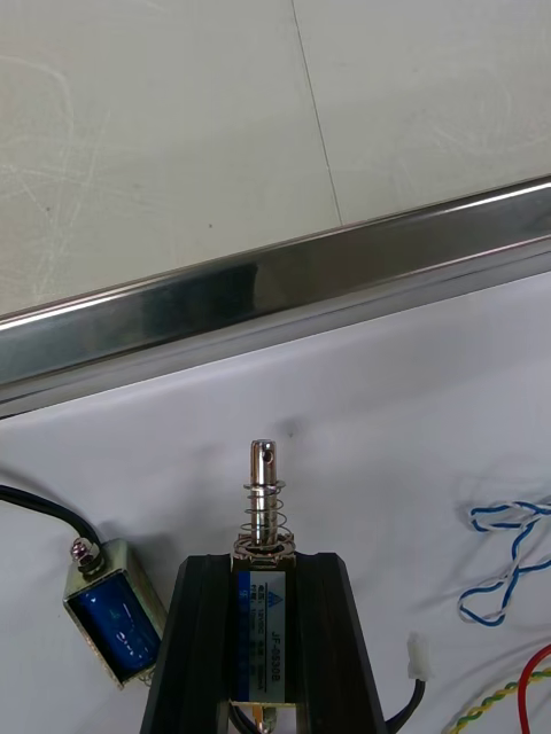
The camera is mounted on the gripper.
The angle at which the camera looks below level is 76 deg.
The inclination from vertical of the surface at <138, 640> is 86 deg.
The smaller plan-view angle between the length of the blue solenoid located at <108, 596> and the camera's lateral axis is 63 deg.
